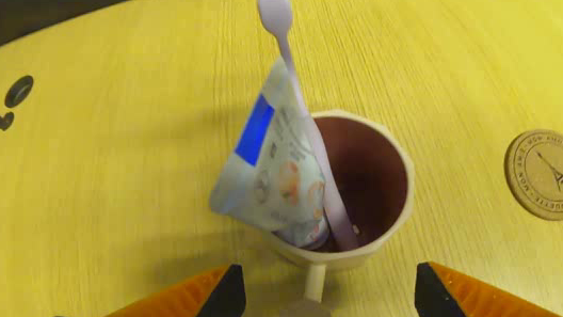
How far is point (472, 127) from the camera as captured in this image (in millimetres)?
252

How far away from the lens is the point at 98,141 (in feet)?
0.95

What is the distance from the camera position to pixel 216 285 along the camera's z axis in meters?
0.13

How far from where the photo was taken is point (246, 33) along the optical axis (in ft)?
1.09

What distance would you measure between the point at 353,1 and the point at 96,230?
368 mm

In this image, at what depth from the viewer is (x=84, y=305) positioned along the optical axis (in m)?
0.22

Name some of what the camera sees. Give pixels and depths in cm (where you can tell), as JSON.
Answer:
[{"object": "cup", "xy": [347, 197]}, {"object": "coaster", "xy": [549, 172], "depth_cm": 22.0}]

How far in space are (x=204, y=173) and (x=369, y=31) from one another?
8.87 inches

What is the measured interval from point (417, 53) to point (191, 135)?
0.745 ft

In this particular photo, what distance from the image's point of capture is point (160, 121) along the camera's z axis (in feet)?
0.96

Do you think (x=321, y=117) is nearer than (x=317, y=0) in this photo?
Yes

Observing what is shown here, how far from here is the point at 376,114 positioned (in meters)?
0.27

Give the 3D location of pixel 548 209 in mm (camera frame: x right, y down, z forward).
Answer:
(206, 54, 207)

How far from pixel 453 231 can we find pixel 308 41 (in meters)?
0.24

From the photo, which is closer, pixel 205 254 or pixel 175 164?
pixel 205 254

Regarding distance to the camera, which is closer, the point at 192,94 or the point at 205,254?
the point at 205,254

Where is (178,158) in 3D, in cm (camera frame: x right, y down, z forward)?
(-8.4, 0.1, 27.1)

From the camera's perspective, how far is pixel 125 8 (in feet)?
1.27
